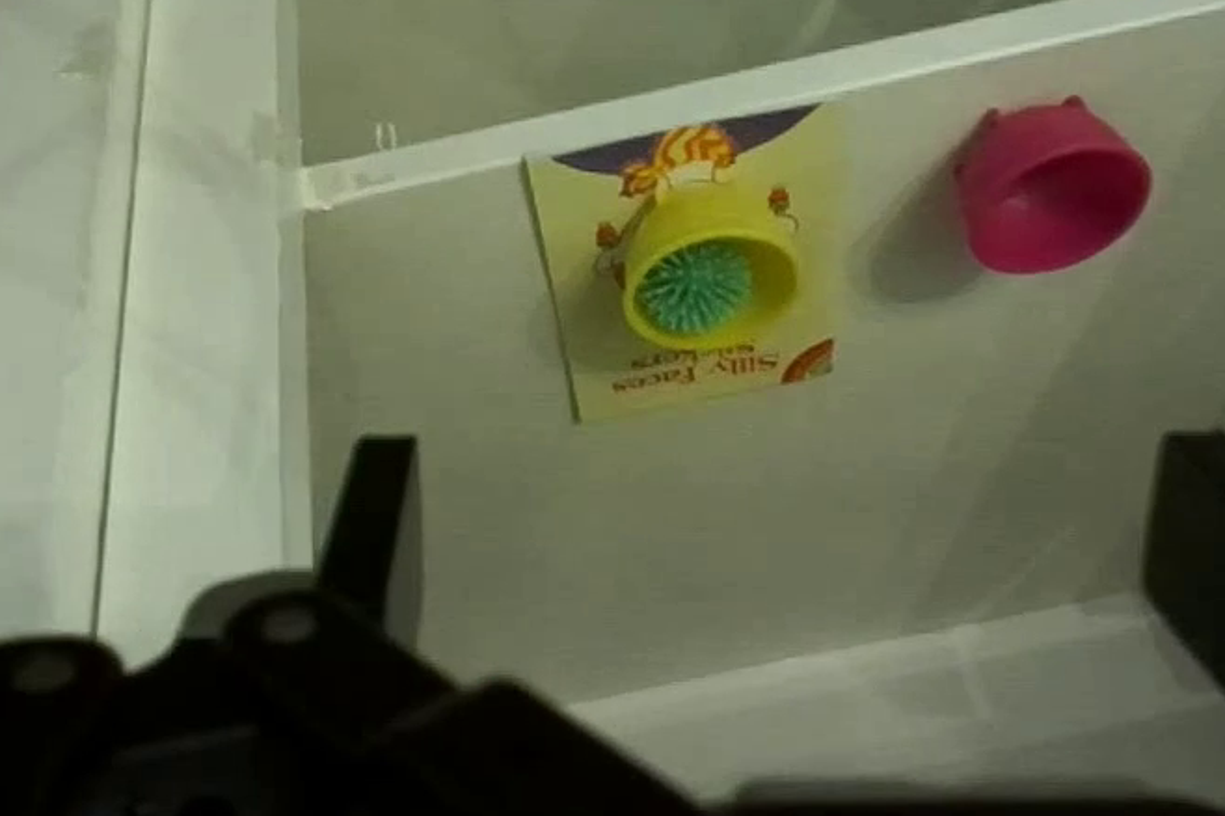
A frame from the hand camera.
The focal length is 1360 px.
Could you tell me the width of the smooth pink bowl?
~5.8 centimetres

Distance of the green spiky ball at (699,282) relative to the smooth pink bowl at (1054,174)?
~12.3 centimetres

